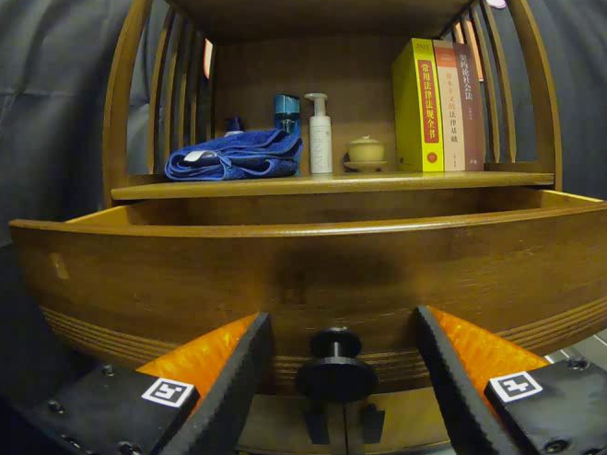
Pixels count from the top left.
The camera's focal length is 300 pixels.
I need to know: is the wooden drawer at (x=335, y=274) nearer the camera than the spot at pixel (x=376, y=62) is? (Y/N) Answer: Y
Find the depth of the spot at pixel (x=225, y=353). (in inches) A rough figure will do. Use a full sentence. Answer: The camera sees the spot at pixel (x=225, y=353) at a depth of 5 inches.
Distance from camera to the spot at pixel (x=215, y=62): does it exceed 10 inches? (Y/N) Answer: Y
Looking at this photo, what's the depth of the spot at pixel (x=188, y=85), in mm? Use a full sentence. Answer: The spot at pixel (x=188, y=85) appears at a camera distance of 541 millimetres.
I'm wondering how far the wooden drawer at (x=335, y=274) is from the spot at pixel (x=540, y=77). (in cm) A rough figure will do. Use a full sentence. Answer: The Euclidean distance from the spot at pixel (x=540, y=77) to the wooden drawer at (x=335, y=274) measures 40 centimetres.
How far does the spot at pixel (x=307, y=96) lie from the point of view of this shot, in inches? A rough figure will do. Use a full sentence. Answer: The distance between the lens and the spot at pixel (x=307, y=96) is 24 inches.
